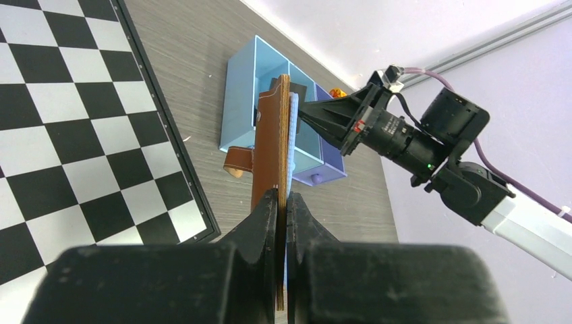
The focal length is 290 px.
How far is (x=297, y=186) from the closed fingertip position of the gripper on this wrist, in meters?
0.378

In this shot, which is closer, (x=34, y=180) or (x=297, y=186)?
(x=34, y=180)

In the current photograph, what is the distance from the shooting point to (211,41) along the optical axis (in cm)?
46.1

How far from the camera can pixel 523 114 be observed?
70.6 cm

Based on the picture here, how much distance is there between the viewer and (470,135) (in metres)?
0.356

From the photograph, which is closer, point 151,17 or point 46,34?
point 46,34

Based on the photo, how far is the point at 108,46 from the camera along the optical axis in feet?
0.997

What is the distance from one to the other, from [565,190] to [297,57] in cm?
66.0

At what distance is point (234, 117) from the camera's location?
40.4 centimetres

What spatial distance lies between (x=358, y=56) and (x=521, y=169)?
48.4cm

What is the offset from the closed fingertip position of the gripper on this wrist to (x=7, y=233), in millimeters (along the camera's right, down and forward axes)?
(-192, 32, 53)

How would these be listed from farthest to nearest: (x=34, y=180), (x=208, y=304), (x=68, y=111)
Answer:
1. (x=68, y=111)
2. (x=34, y=180)
3. (x=208, y=304)

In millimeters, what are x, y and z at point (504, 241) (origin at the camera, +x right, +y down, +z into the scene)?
(513, 187, 677)

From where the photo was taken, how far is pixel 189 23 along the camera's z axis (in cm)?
43.7

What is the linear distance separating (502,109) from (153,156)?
82.3cm

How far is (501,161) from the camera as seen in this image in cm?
71.2

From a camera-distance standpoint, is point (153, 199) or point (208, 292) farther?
point (153, 199)

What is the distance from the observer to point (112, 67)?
29.9 centimetres

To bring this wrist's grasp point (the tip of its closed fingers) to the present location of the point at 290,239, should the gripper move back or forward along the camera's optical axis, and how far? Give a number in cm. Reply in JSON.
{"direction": "back", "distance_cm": 5.9}

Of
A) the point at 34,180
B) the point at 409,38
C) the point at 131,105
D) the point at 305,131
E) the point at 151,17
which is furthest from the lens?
the point at 409,38

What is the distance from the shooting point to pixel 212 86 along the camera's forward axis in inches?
17.02

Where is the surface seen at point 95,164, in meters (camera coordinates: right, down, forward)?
(-0.171, 0.002, 0.259)

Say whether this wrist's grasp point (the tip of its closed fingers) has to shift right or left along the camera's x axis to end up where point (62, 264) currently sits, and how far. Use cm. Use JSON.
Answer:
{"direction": "left", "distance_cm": 2.2}

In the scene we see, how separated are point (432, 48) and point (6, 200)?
897mm

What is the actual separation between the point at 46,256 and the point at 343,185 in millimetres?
542

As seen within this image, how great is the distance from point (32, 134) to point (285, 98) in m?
0.232

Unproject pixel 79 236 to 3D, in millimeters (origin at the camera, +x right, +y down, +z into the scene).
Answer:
(-168, 60, 234)
